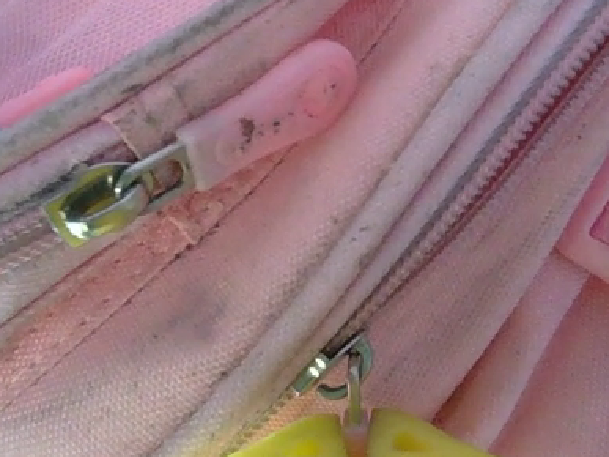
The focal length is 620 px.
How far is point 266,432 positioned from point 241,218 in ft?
0.107

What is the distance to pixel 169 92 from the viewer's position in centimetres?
8.4

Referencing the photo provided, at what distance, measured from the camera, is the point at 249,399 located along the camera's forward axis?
0.090 meters

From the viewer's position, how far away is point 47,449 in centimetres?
9.6

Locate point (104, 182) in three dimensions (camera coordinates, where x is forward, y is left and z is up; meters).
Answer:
(0.083, 0.026, 0.006)

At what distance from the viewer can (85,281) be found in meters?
0.094

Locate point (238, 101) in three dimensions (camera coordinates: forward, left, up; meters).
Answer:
(0.088, 0.009, 0.018)

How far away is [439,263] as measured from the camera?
0.099 metres

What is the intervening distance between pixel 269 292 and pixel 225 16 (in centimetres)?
4.0

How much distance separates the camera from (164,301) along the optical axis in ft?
0.313

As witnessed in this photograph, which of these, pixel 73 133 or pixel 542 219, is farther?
pixel 542 219

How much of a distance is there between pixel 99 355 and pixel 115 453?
1.4cm

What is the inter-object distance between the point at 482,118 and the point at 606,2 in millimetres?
27

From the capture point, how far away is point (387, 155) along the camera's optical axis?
8.9 cm

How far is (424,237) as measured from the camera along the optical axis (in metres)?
0.093

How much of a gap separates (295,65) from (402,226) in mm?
29

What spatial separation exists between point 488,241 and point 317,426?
0.135ft

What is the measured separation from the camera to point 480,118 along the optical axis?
0.292 feet

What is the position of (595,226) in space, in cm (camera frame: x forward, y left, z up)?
(11.0, -5.4, 0.0)
